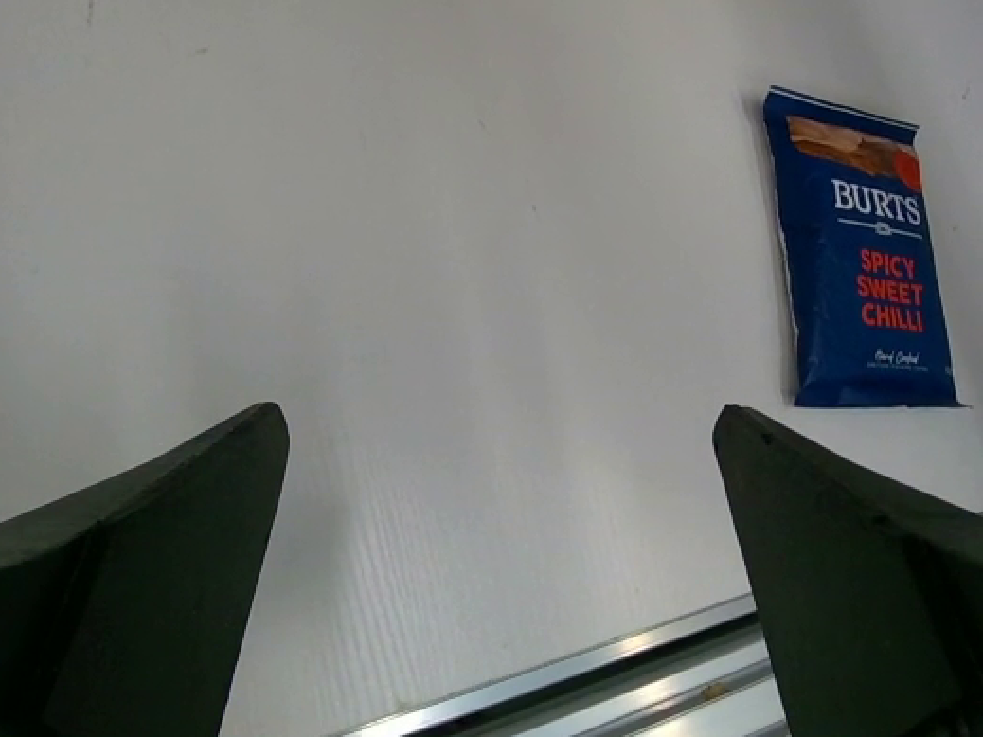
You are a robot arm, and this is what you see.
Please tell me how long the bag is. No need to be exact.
8 inches
